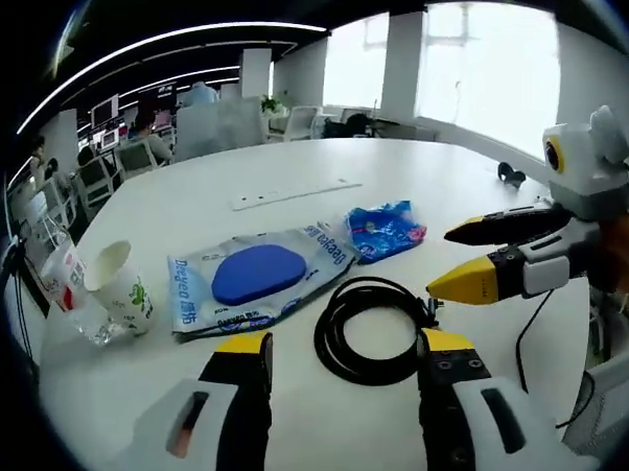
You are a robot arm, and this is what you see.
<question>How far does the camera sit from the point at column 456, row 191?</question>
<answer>Somewhere near 50.6 centimetres.</answer>
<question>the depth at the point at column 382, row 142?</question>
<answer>103.6 centimetres, roughly.</answer>
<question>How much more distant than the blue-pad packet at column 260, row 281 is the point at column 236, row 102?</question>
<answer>My estimate is 67.3 centimetres.</answer>
